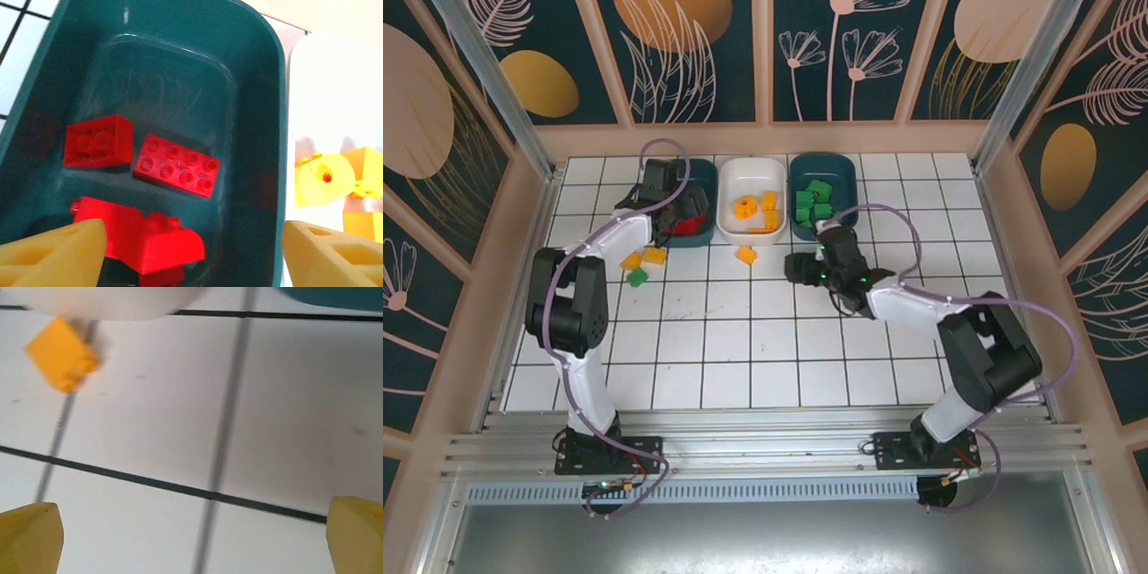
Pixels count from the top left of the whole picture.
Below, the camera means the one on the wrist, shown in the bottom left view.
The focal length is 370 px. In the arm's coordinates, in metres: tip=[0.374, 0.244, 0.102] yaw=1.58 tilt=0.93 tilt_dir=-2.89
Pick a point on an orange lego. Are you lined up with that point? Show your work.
Orange lego: pixel (63, 355)
Spot straight below the gripper: (251, 532)
Gap right in the picture ≈ -0.100 m
Gap up in the picture ≈ 0.100 m
Picture right, in the arm's axes = (cos(yaw), sin(yaw)) = (cos(1.58), sin(1.58)) = (-0.009, 1.000)
Picture up, in the arm's axes = (-sin(yaw), cos(yaw)) = (-1.000, -0.009)
Move = gap right × picture right + gap up × picture up = -0.100 × (-0.009, 1.000) + 0.100 × (-1.000, -0.009) = (-0.099, -0.101) m
Goal = tip + move = (0.374, 0.244) + (-0.099, -0.101) = (0.275, 0.143) m
Distance to move = √((-0.099)² + (-0.101)²) = 0.141 m
Lined up (within 0.02 m)? 0.141 ≥ 0.02, so no
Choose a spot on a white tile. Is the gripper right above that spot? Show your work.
White tile: pixel (307, 416)
Spot straight below the gripper: (251, 532)
Gap right in the picture ≈ 0.031 m
Gap up in the picture ≈ 0.052 m
Picture right, in the arm's axes = (cos(yaw), sin(yaw)) = (cos(1.58), sin(1.58)) = (-0.009, 1.000)
Picture up, in the arm's axes = (-sin(yaw), cos(yaw)) = (-1.000, -0.009)
Move = gap right × picture right + gap up × picture up = 0.031 × (-0.009, 1.000) + 0.052 × (-1.000, -0.009) = (-0.052, 0.031) m
Goal = tip + move = (0.374, 0.244) + (-0.052, 0.031) = (0.322, 0.275) m
Distance to move = √((-0.052)² + 0.031²) = 0.061 m
Lined up (within 0.02 m)? 0.061 ≥ 0.02, so no
